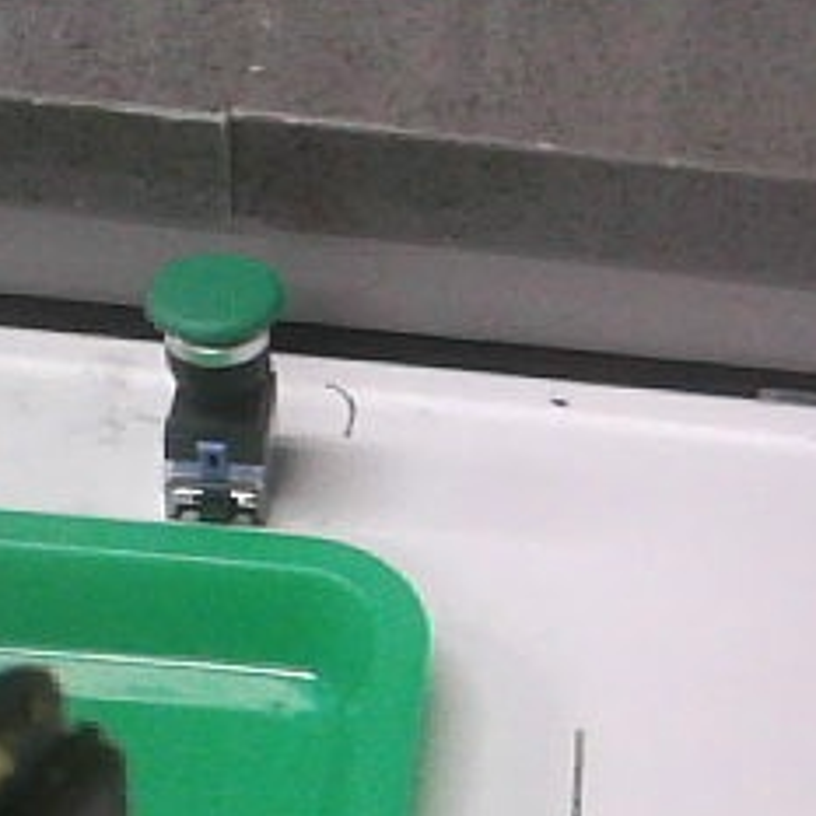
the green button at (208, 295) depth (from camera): 48.1cm
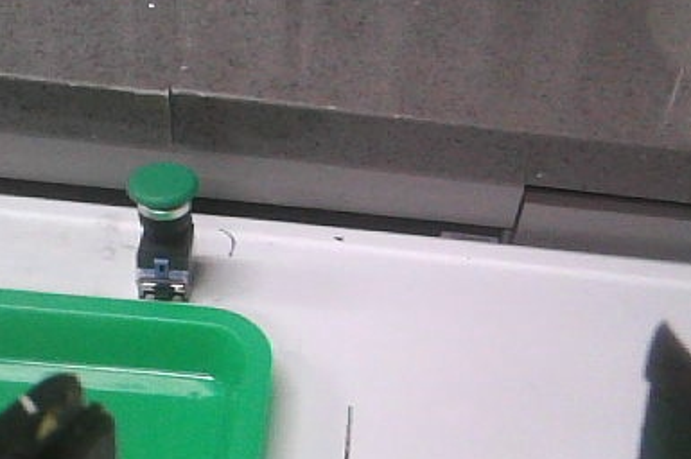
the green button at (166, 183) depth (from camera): 48.3cm
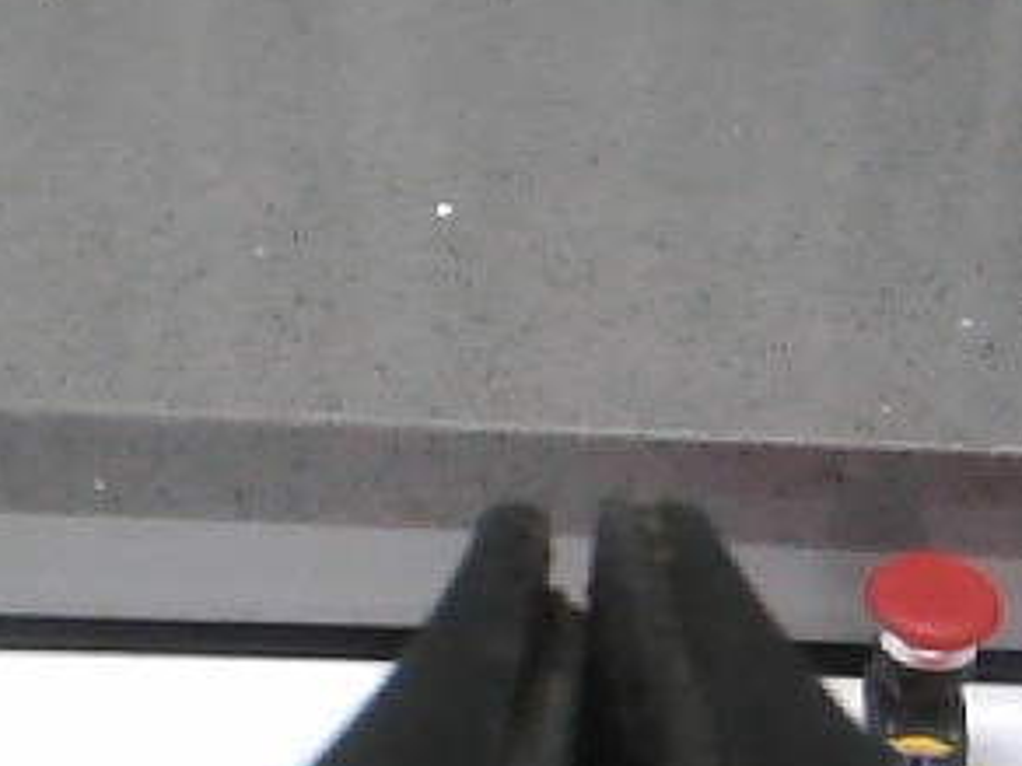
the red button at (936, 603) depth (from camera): 49.1cm
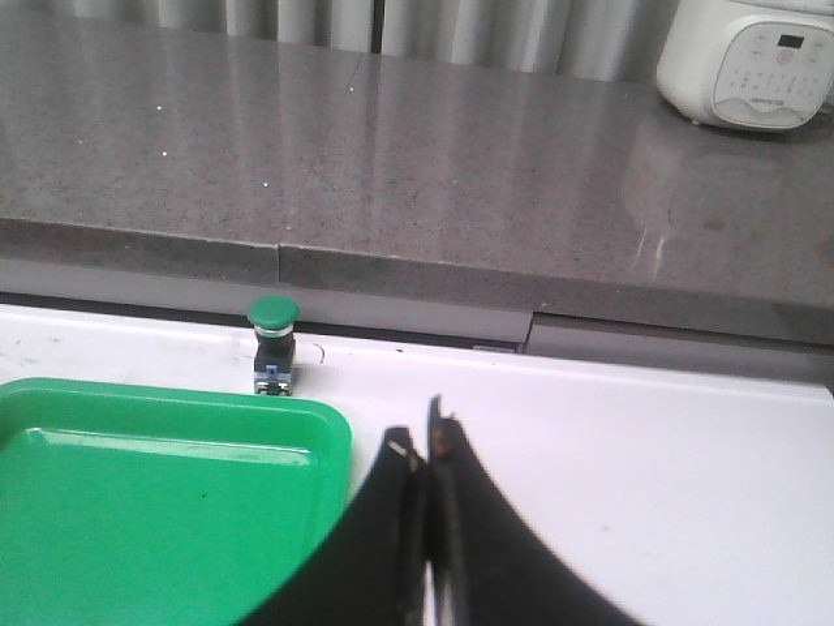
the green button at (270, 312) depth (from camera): 48.6cm
